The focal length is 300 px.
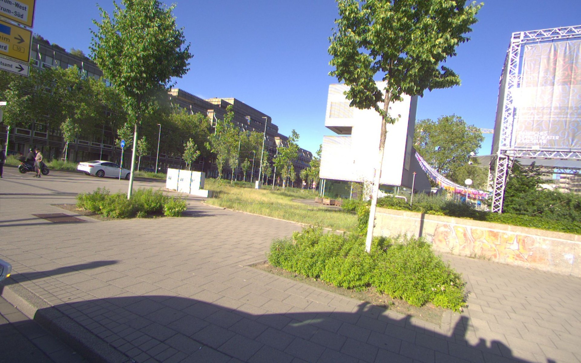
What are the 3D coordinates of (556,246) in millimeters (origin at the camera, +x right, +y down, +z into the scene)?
(6109, 1272, 6901)

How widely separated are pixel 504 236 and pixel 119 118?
69.4 meters

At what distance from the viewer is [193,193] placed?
19027 millimetres

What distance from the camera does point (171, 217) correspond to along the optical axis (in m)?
8.56

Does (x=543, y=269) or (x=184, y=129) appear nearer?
(x=543, y=269)

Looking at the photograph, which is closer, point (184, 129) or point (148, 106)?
point (148, 106)

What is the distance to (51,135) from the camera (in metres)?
57.5

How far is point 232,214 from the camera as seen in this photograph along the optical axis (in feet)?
34.1

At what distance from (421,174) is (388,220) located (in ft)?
131

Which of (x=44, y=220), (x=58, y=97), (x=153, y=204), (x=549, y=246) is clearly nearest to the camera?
(x=44, y=220)

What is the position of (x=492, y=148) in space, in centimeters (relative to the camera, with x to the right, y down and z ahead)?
(1156, -225, 1719)

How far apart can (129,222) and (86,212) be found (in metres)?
1.75

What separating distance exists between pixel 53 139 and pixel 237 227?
221ft

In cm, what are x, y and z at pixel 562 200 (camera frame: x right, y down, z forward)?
(1131, 44, 1248)

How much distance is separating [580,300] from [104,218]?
9.86 m

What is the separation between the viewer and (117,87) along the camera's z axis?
832cm

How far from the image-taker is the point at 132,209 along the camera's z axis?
303 inches

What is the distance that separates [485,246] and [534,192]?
7.81m

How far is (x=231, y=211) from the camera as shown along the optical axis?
37.1 feet

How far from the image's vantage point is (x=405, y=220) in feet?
28.0

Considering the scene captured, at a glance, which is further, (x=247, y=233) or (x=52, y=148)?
(x=52, y=148)

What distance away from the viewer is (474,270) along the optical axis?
6341 millimetres

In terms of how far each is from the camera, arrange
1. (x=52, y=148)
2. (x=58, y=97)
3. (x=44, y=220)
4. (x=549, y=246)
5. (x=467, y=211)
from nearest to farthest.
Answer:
(x=44, y=220) → (x=549, y=246) → (x=467, y=211) → (x=58, y=97) → (x=52, y=148)
